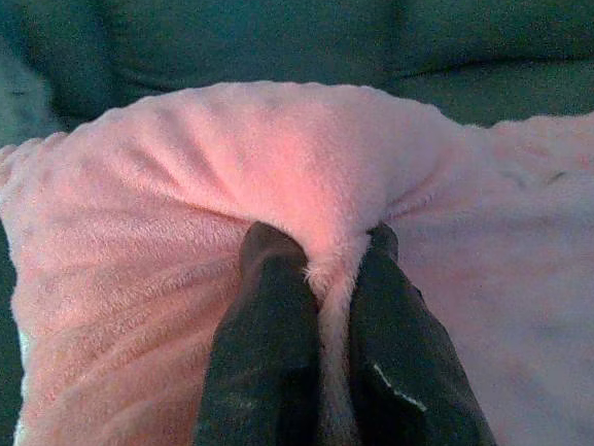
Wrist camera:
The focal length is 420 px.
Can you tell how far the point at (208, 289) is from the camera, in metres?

Roughly 0.098m

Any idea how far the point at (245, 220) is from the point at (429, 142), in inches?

Roughly 2.2in

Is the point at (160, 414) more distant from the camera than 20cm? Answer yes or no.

No

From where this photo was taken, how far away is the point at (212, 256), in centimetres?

Roughly 10.3cm

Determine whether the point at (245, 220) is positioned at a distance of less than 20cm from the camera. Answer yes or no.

Yes

